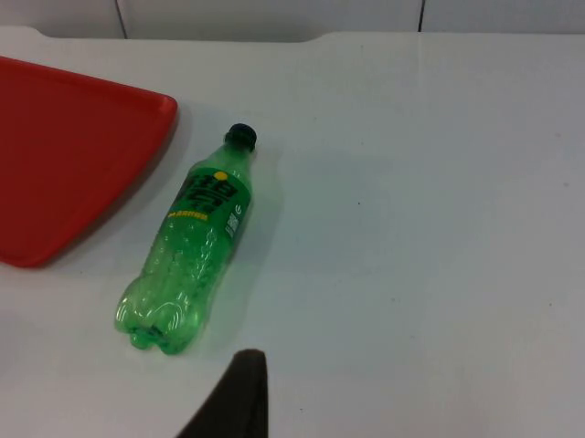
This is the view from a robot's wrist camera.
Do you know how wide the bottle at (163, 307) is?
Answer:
roughly 2.3 inches
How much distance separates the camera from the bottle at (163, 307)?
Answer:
roughly 16.0 inches
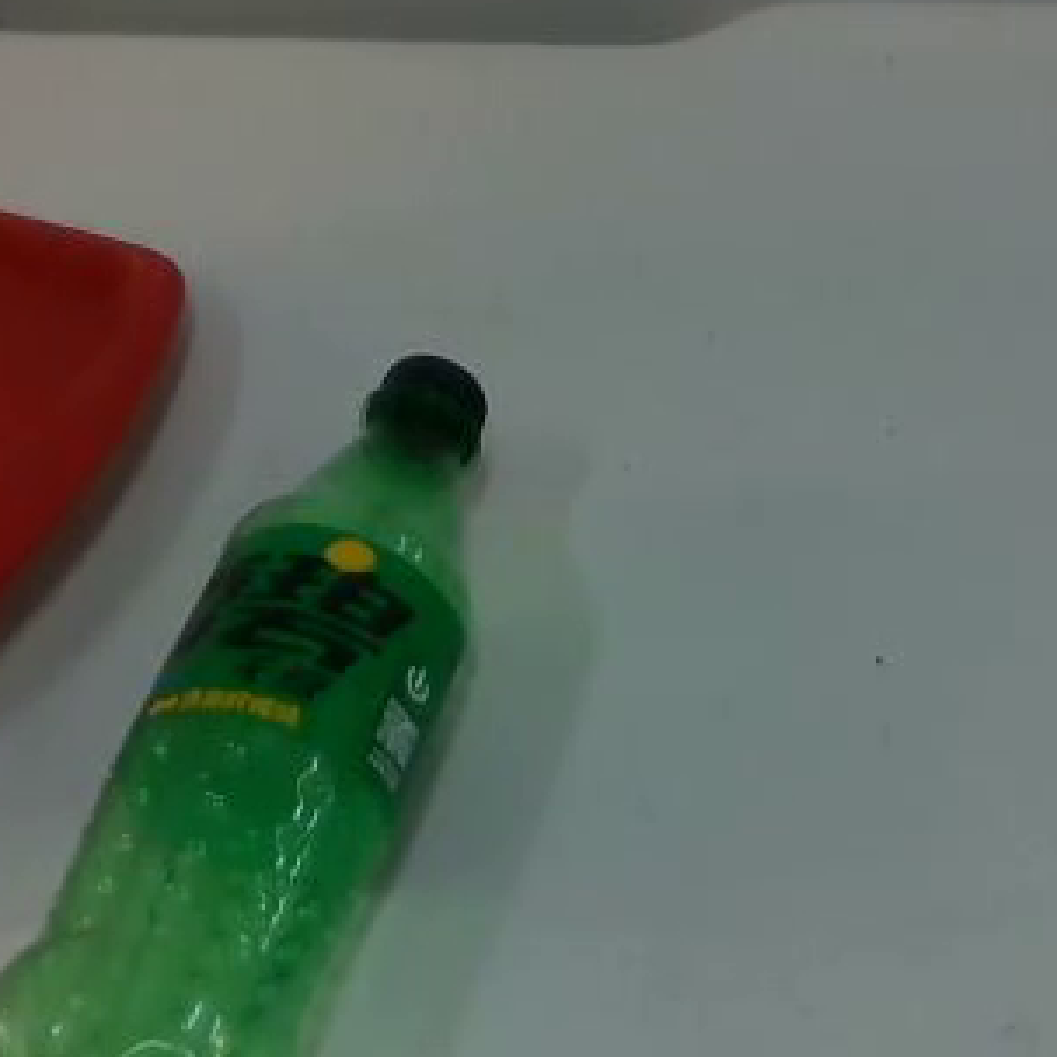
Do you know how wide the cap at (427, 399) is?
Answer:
roughly 1.1 inches
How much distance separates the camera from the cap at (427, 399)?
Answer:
roughly 21.4 inches
